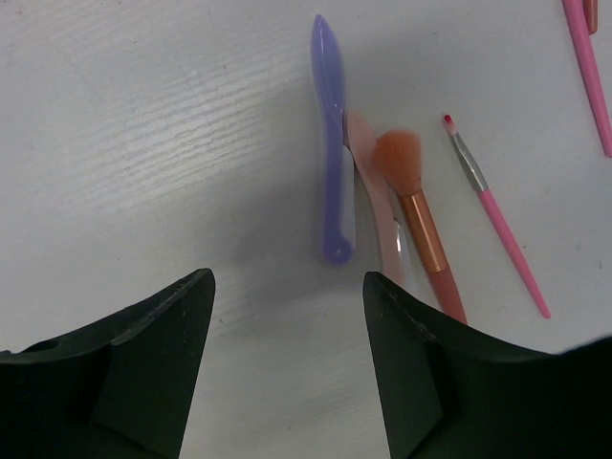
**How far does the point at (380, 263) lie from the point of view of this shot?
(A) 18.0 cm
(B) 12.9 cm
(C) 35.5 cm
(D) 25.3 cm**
(A)

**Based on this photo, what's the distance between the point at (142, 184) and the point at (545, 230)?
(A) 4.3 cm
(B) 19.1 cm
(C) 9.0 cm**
(B)

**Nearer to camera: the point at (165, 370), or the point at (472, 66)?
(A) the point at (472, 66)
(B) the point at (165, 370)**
(B)

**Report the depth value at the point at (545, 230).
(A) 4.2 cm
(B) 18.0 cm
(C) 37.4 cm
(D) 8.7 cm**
(B)

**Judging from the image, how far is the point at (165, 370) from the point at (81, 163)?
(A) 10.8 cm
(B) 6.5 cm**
(A)

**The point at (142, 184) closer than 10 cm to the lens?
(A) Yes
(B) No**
(B)

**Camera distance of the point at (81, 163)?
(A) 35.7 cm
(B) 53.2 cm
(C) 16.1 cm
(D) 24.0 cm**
(C)

